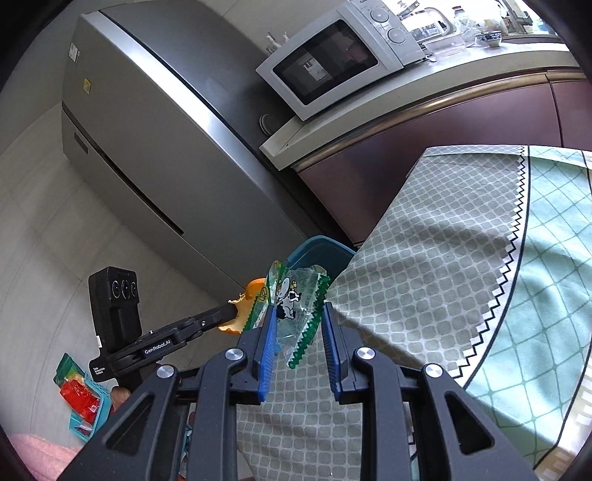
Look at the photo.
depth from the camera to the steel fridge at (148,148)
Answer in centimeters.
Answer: approx. 51.8 centimeters
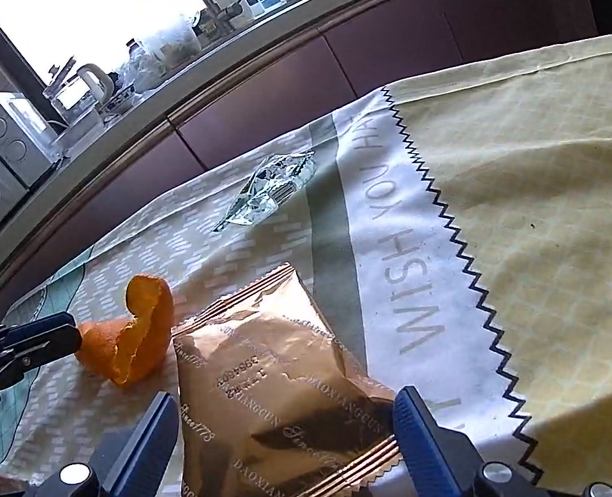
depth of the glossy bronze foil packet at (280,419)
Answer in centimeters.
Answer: approx. 11.6 centimeters
